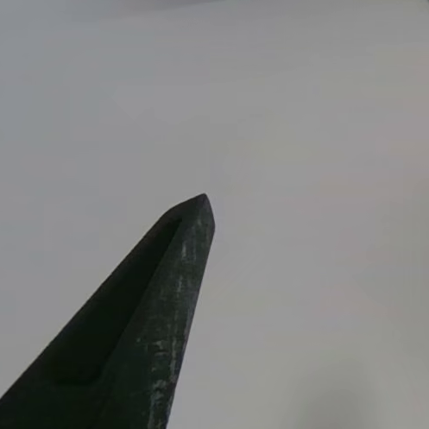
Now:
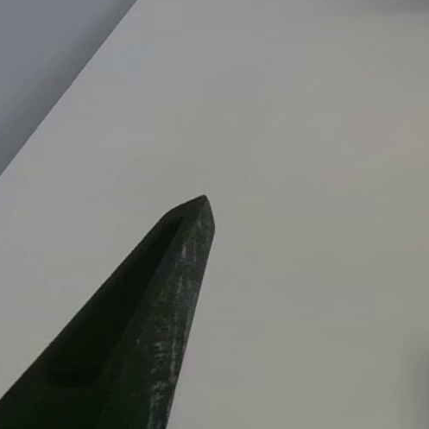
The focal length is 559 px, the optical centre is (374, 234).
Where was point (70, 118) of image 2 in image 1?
out of view
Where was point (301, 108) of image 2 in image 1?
[66, 144]
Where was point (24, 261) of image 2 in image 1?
out of view
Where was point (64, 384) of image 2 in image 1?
on the gripper
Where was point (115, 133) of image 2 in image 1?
out of view
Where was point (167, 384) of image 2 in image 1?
on the gripper
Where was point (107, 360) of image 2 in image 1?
on the gripper
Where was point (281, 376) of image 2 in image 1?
out of view
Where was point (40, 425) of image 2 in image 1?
on the gripper
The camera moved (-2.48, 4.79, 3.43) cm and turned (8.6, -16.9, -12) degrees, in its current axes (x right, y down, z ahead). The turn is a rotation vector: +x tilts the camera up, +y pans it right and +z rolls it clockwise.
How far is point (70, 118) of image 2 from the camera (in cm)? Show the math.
Match in image 1: out of view, so can't triangulate
Estimated depth: about 34.0 cm
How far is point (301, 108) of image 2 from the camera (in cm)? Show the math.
Match in image 1: (66, 144)
Lens distortion: small
Without the rotation = (66, 144) rotated by (-8.6, 16.9, 12) degrees = (272, 195)
Shift in y = 195 - 108 = 87 px
Pixels from centre = 195 - 234 = -39 px
Depth = (focal length * move down - pixels from centre * move ahead) / shift = (559 * 4.79 - (-39) * 3.43) / 87 = (2677.61 - (-133.77)) / 87 = 2811.38 / 87 = 32.3 cm
